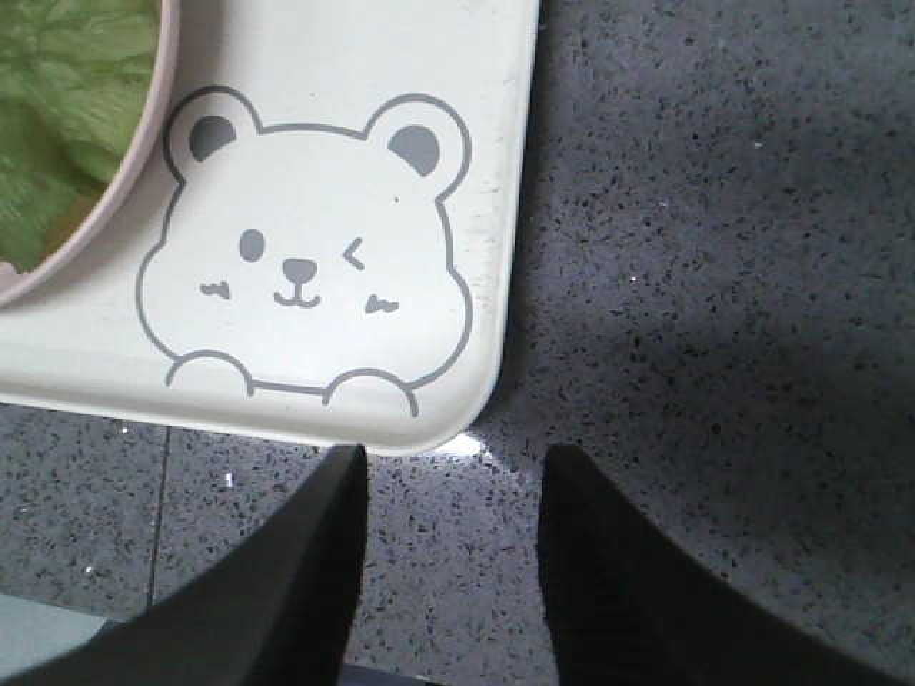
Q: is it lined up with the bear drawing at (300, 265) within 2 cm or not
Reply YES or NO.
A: NO.
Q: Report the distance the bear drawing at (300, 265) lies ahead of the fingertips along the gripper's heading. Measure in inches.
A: 4.6 in.
